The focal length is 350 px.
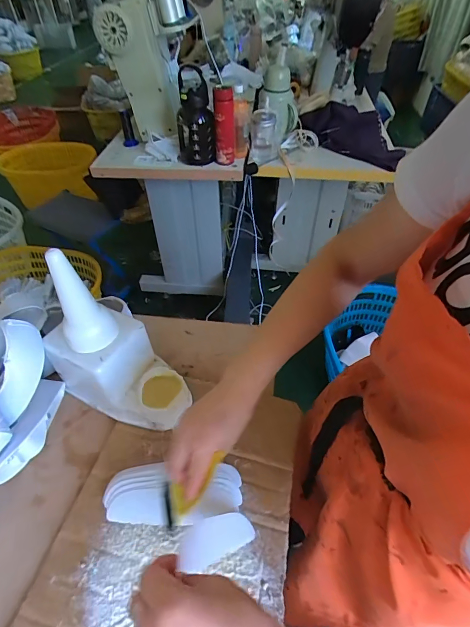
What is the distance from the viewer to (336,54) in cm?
117.6

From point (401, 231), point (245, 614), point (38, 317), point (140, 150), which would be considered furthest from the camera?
point (140, 150)

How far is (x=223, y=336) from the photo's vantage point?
0.656m

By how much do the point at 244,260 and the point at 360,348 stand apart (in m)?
0.683

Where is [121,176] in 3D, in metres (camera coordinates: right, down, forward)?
(-0.383, -0.464, 1.199)

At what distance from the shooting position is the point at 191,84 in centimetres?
99.8

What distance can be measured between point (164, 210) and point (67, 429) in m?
0.985

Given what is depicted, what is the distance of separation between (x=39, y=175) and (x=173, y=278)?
111.3 cm

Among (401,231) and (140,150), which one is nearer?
(401,231)

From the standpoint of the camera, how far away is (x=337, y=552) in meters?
0.449

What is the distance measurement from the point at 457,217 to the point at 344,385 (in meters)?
0.269

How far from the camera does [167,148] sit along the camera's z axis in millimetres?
1203

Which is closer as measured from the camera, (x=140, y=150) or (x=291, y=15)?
(x=140, y=150)

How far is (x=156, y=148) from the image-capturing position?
120.7 cm

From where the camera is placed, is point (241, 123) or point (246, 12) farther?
point (246, 12)

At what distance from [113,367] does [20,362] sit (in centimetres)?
11.7

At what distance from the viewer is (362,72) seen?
1.431 metres

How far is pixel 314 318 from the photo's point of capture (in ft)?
1.442

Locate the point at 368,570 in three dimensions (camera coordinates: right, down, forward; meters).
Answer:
(0.146, 0.280, 0.387)

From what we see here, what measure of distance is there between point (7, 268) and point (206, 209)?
40.29 inches

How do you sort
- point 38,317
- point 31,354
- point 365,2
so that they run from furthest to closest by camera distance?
point 365,2
point 38,317
point 31,354

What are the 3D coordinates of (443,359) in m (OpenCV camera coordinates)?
(0.128, 0.029, 0.218)

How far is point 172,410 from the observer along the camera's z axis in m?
0.515
